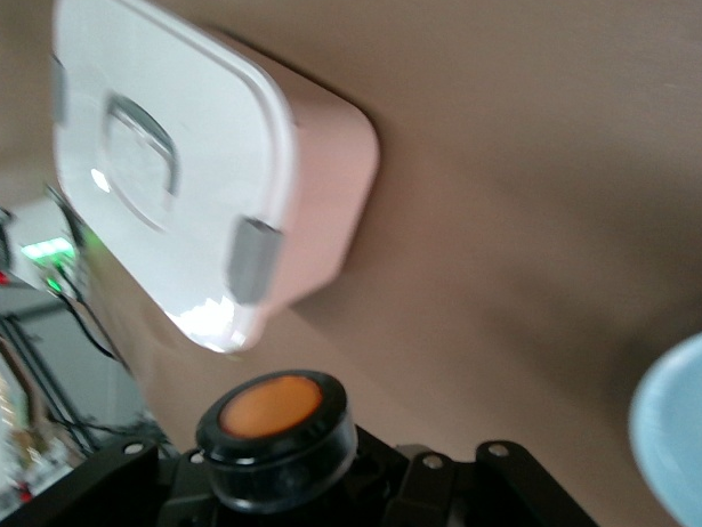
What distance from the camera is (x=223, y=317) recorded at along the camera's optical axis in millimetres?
350

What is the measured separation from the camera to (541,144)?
0.32m

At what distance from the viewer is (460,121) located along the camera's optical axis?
350mm

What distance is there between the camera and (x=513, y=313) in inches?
14.25

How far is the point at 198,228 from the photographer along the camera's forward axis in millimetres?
345

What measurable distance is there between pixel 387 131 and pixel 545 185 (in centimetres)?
14.5

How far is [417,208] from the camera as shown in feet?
1.29

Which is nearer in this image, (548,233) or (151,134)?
(548,233)

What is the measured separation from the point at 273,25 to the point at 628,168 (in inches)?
13.98

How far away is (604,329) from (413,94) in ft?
0.78

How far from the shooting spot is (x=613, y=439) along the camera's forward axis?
335 mm

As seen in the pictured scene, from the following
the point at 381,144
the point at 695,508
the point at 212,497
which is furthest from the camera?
the point at 381,144

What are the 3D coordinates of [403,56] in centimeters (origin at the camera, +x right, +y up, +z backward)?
(4.4, 17.4, -36.8)

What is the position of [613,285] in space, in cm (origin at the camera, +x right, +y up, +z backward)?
(18.6, -1.6, -31.0)

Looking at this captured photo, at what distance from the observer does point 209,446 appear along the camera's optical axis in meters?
0.09

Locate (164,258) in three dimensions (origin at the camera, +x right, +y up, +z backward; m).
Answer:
(-0.164, 0.005, -0.388)

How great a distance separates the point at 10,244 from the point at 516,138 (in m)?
0.96

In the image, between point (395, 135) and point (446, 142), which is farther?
point (395, 135)

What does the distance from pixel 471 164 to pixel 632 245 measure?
12.9cm

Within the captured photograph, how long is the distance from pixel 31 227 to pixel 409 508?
3.418ft

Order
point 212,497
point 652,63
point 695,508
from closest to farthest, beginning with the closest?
point 212,497, point 652,63, point 695,508

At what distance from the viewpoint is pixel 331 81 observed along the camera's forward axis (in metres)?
0.42
